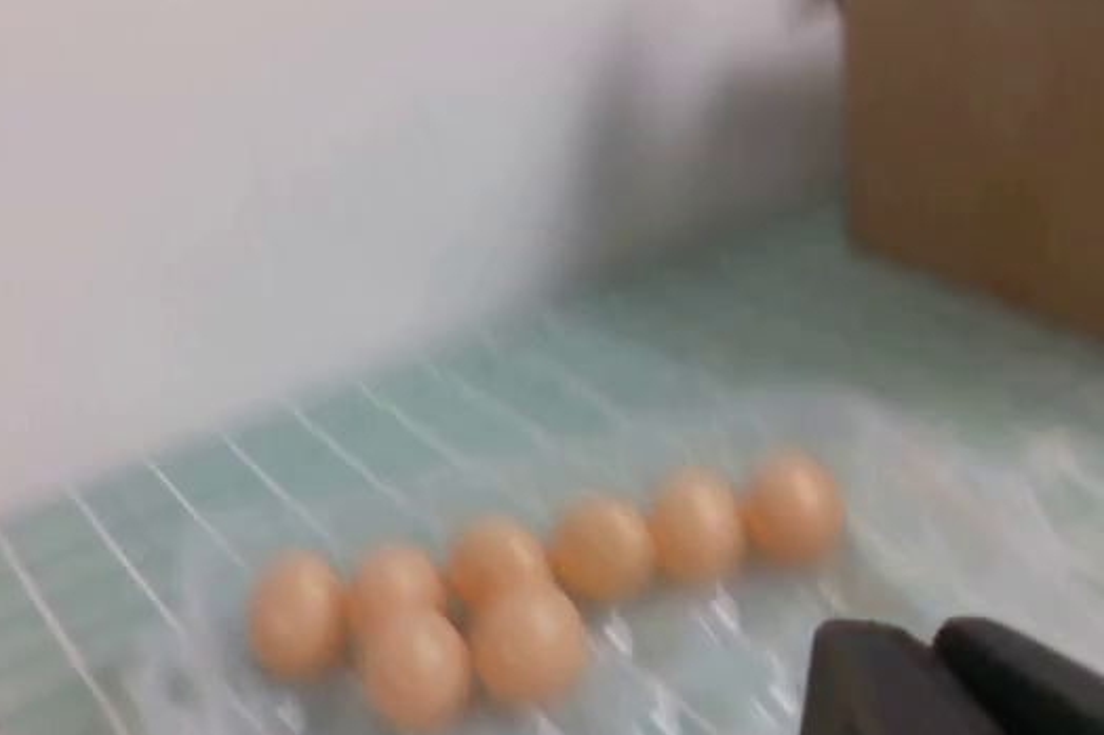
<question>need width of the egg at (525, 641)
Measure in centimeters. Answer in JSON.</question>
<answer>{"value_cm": 4.9}</answer>
